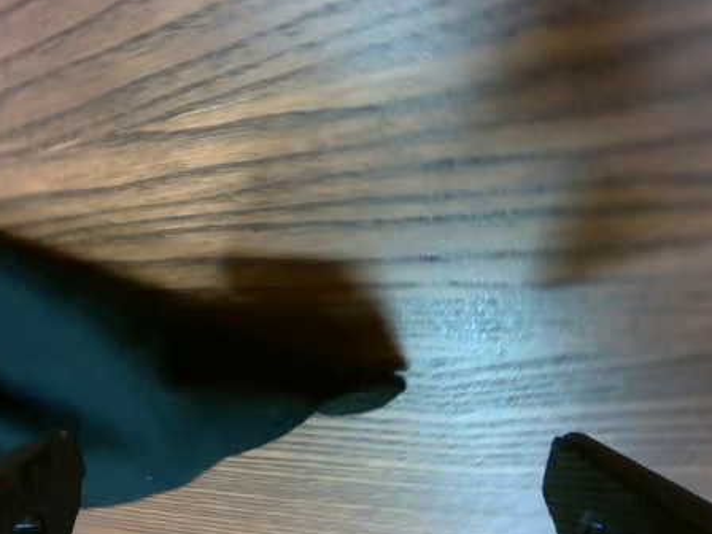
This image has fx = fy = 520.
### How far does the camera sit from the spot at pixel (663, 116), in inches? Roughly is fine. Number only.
4

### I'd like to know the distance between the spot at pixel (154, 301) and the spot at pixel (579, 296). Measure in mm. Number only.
113

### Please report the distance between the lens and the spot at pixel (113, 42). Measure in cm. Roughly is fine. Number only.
11

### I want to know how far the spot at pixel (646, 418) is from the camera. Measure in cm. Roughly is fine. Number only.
13

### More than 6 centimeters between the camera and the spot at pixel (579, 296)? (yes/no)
Yes

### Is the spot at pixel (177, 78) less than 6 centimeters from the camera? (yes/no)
No

